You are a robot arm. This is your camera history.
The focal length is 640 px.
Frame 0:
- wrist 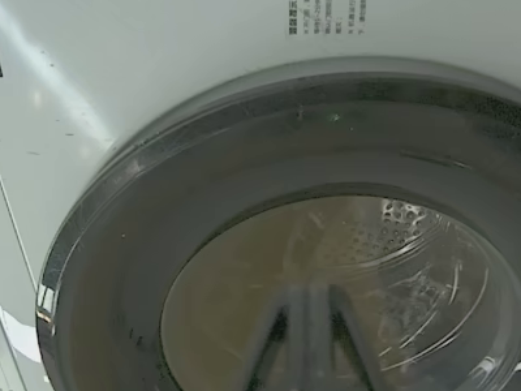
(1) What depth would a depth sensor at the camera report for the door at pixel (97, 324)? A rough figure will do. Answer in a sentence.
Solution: It's 492 mm away.
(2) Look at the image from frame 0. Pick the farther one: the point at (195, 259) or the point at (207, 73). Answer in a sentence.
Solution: The point at (195, 259) is farther.
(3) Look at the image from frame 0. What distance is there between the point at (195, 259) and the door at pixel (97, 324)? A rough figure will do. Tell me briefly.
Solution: Straight line: 90 mm.
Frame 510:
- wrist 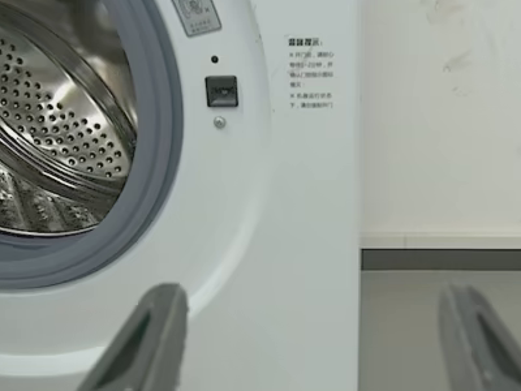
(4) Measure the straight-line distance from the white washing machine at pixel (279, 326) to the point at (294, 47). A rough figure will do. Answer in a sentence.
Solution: It comes to 225 mm.
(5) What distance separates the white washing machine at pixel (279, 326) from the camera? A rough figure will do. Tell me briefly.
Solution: About 529 mm from the camera.
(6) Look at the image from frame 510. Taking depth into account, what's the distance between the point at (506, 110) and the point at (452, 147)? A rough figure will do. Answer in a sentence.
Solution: My estimate is 99 mm.
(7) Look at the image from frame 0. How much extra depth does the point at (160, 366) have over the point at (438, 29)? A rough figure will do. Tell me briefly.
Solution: 147 mm more distance.
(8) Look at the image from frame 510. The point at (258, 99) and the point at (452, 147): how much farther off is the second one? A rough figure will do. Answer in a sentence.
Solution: It's 594 mm deeper.
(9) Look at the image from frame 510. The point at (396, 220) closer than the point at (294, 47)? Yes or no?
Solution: no
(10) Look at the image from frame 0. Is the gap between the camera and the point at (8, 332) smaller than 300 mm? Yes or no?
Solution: no
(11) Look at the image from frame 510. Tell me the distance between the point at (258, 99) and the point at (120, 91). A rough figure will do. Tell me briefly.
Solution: About 446 mm, straight-line.
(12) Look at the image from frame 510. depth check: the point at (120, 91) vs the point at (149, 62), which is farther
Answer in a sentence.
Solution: That would be the point at (120, 91).
